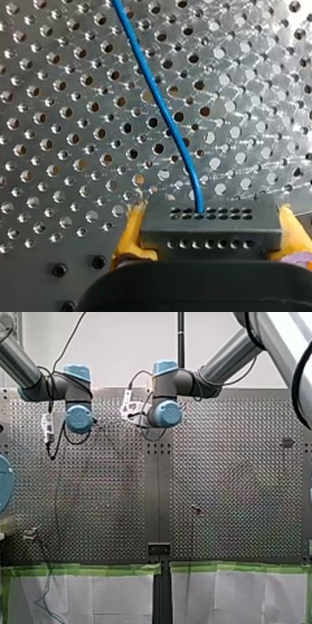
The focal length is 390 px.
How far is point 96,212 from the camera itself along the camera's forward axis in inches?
11.94

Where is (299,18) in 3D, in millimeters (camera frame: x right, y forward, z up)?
(105, 279, 100)

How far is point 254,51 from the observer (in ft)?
0.93

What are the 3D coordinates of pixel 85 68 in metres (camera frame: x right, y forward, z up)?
(-0.051, 0.297, 0.064)

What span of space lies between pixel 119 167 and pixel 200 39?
0.368ft

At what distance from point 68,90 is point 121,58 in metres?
0.04

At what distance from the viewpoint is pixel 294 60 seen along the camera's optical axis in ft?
0.92

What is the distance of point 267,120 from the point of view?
285 millimetres

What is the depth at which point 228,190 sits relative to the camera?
0.956 ft

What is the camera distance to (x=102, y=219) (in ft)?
0.99

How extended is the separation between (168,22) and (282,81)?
3.70 inches

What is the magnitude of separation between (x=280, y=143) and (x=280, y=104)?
0.095ft

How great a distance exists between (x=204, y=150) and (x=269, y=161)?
0.164 ft

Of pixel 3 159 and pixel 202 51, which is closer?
pixel 202 51

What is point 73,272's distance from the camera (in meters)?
0.31

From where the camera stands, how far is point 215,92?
29.0 cm

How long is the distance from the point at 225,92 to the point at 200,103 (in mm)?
20

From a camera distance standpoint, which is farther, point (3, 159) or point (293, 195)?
point (3, 159)

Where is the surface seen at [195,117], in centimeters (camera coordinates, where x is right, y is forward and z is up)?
(2.9, 29.1, 2.9)

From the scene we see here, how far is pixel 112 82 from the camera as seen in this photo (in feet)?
0.97
